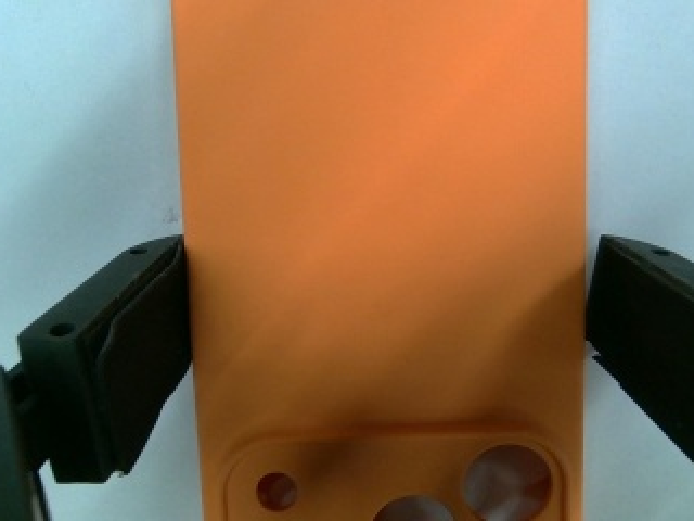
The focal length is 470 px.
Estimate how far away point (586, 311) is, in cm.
9.0
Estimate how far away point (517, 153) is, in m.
0.080
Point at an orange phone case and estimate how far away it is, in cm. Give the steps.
Position in the image: (380, 218)
Edge pixels: (189, 260), (584, 260)
Apparent span = 584 - 189 = 395 px
True span ~ 6.9 cm
Depth = focal length * true span / apparent span = 470 * 6.9 / 395 = 8.2 cm
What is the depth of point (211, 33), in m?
0.078
